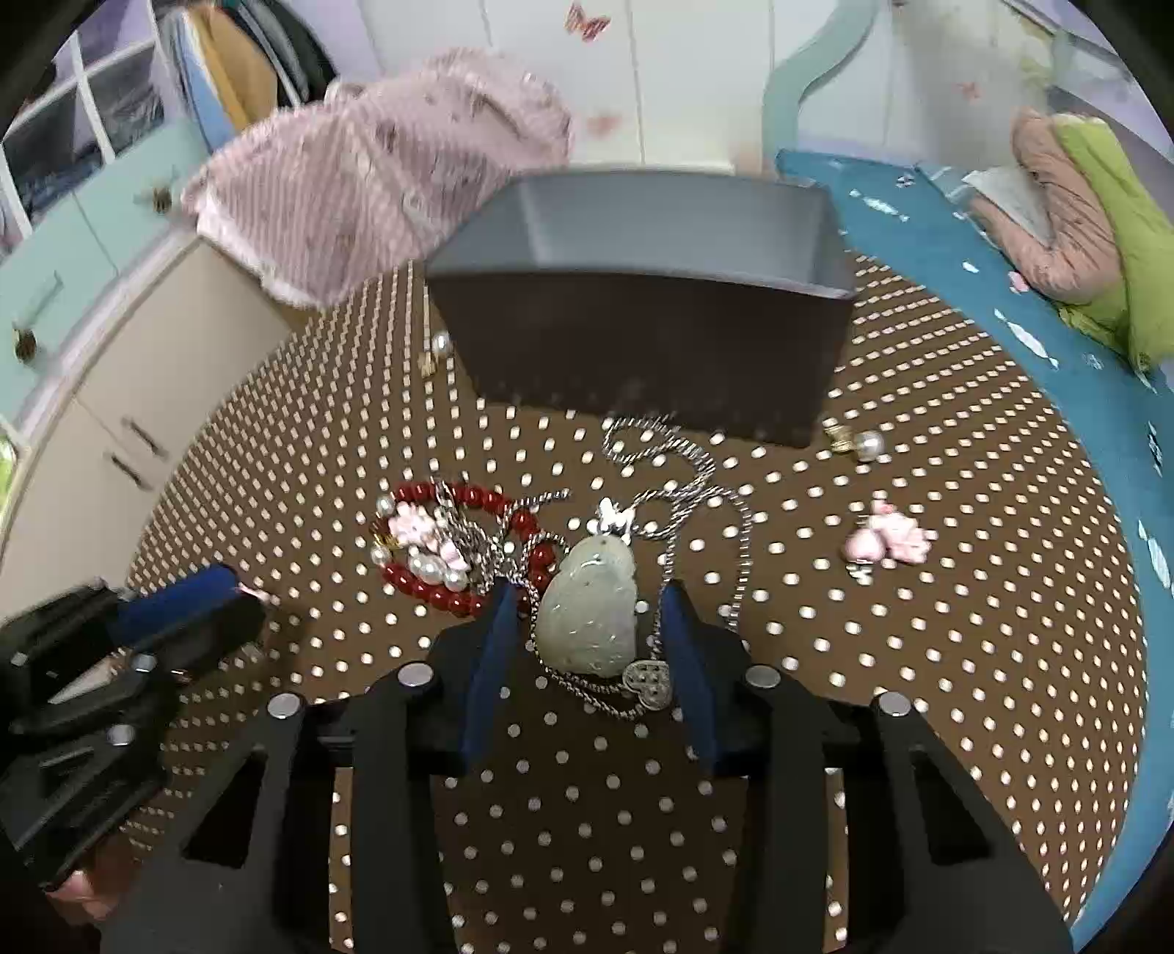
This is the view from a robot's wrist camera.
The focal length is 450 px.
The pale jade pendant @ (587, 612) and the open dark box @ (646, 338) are 0.084 m apart.
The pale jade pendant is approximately 0.028 m in width.
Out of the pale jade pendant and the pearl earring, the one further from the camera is the pearl earring.
